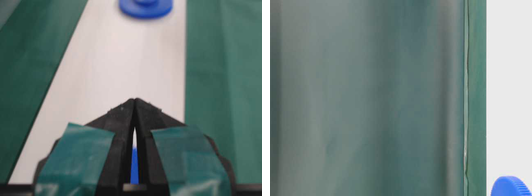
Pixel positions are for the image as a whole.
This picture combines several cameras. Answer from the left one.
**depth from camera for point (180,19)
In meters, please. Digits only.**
0.500

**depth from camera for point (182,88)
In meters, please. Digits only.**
0.402

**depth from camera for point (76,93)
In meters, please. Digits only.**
0.401

